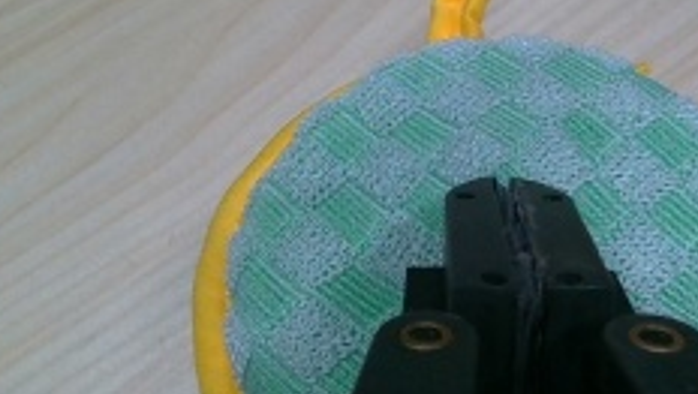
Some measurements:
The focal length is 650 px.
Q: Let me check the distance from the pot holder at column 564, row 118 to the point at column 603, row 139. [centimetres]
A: 1.0
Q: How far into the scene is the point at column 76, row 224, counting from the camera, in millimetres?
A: 195
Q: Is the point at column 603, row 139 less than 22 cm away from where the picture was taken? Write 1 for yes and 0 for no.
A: 1
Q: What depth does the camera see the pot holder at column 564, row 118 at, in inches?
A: 5.5
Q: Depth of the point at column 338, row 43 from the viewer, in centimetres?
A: 20.4
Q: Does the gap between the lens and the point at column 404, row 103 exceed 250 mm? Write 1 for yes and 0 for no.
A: 0
